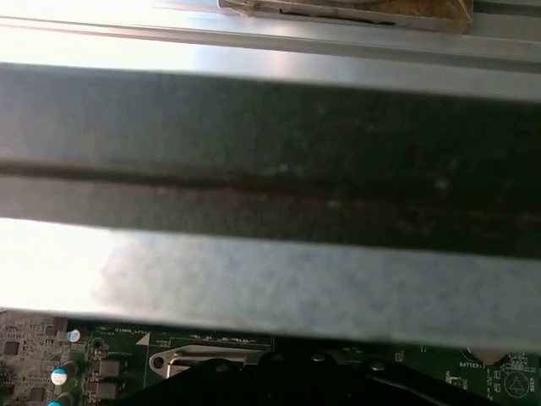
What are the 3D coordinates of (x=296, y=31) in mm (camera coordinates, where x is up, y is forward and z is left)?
(112, 213, -18)

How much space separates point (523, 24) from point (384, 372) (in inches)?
9.22

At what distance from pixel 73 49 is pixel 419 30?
22.2 cm

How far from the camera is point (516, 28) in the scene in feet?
0.701

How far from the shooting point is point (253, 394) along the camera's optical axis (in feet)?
0.352

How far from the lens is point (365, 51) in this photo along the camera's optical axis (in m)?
0.212

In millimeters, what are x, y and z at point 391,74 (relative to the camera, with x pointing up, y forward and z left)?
(84, 210, -78)

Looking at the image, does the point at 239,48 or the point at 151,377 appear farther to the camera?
the point at 239,48

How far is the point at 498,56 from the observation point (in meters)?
0.211

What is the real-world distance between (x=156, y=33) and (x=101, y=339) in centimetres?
18.4

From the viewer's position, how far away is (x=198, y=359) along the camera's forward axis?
0.163 meters

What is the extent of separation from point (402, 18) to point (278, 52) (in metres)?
0.080

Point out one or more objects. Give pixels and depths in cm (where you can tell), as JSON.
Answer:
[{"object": "case wall", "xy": [270, 169]}, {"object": "board", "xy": [111, 359], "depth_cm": 16.3}]

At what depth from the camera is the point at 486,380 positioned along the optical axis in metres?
0.165

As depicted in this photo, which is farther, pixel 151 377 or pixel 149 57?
pixel 149 57

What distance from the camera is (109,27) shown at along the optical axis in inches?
8.40

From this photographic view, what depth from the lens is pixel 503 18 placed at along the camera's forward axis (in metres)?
0.215
